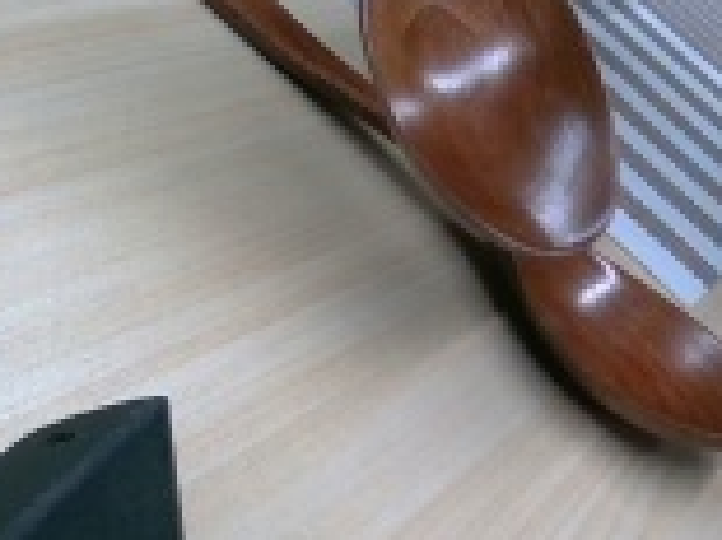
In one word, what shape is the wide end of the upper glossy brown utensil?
Oval

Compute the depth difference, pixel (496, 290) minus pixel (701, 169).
approx. -87 mm

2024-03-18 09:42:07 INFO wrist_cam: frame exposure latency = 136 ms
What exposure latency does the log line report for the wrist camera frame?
The log line reports a latency of 136 ms.

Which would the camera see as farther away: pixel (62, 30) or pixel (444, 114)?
pixel (62, 30)

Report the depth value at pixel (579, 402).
approx. 198 mm

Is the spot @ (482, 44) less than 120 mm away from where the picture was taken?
no

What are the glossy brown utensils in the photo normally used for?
They are normally used for scooping, stirring or eating food.

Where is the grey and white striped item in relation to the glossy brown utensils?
Behind them, at upper right

